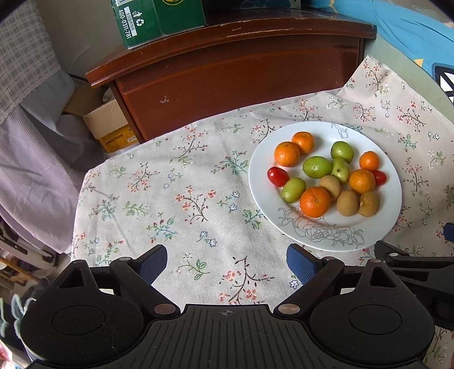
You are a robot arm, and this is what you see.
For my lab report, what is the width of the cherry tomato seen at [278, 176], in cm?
Something like 2.5 centimeters.

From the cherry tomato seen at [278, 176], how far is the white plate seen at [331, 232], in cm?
Looks like 8.7 centimeters.

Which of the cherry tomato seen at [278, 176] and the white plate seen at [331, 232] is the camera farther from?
The cherry tomato is the farther one.

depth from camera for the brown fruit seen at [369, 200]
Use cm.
That's 19.3 centimeters.

